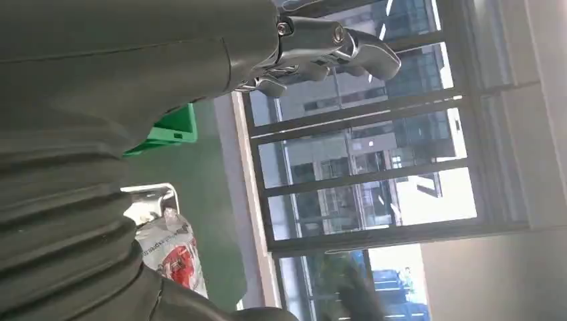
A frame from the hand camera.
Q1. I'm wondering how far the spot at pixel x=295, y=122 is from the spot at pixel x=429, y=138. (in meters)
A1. ~1.262 meters

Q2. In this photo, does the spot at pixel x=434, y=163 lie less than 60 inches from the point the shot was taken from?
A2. no

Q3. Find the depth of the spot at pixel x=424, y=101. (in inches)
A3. ~98.6 inches

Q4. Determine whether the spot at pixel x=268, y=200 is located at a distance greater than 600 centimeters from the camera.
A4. no

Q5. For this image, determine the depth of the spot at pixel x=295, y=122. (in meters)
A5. ~2.932 meters

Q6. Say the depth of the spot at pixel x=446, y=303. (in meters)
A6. ~2.434 meters

